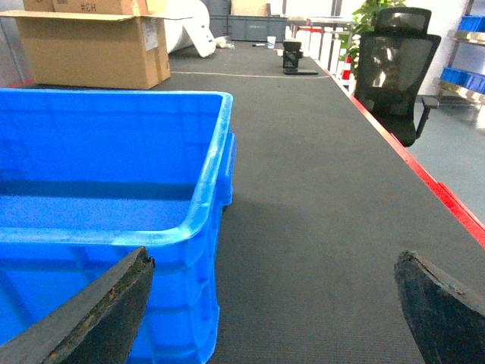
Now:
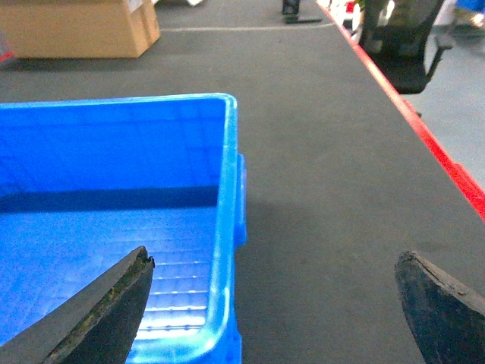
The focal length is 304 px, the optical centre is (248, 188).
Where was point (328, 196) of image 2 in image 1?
[315, 200]
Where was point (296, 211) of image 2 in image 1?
[283, 210]
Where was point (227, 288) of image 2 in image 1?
[207, 204]
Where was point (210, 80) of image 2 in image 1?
hidden
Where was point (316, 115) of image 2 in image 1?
[308, 140]
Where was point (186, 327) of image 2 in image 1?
hidden
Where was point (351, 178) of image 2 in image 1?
[338, 188]
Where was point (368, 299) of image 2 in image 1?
[350, 284]
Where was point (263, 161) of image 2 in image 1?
[256, 171]
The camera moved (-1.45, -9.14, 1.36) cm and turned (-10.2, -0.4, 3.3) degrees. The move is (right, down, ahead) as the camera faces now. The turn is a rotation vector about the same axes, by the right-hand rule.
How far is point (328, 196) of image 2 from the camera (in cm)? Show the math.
Same point in image 1: (315, 200)
Lens distortion: small
Without the rotation = (315, 200) rotated by (10.2, 0.4, -3.3) degrees = (317, 142)
Parallax in y = 142 − 196 = -54 px
Pixels from centre = 142 − 188 = -46 px
Depth = (focal length × move down − pixels from centre × move ahead) / parallax = (304 × (-9.14) − (-46) × 1.36) / (-54) = (-2778.56 − (-62.56)) / (-54) = -2716 / (-54) = 50.3 cm
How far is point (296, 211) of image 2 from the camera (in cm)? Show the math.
Same point in image 1: (283, 210)
Lens distortion: small
Without the rotation = (283, 210) rotated by (10.2, 0.4, -3.3) degrees = (285, 154)
Parallax in y = 154 − 211 = -57 px
Pixels from centre = 154 − 188 = -34 px
Depth = (focal length × move down − pixels from centre × move ahead) / parallax = (304 × (-9.14) − (-34) × 1.36) / (-57) = (-2778.56 − (-46.24)) / (-57) = -2732.32 / (-57) = 47.9 cm
